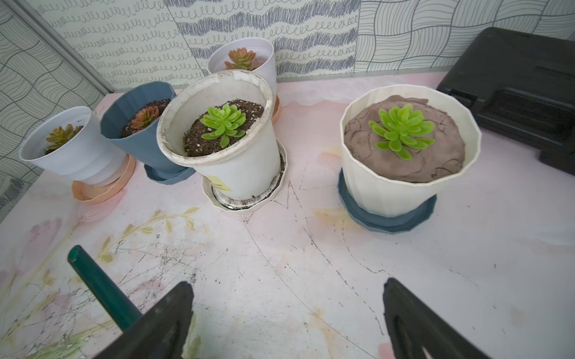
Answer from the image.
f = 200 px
For the cream ribbed pot at pixel (389, 194), what's the left/right correction for the gripper? [cm]
Answer:
right: 11.3
how should u move the fingers to reach the green succulent at pixel (224, 124) (side, height, depth)
[cm]
Answer:
left: 8.7, up: 2.2, forward: 21.9
How far is it, along the gripper's heading, from the fingertips to the cream ribbed pot at pixel (389, 194)? [cm] Number only.
Answer:
12.5
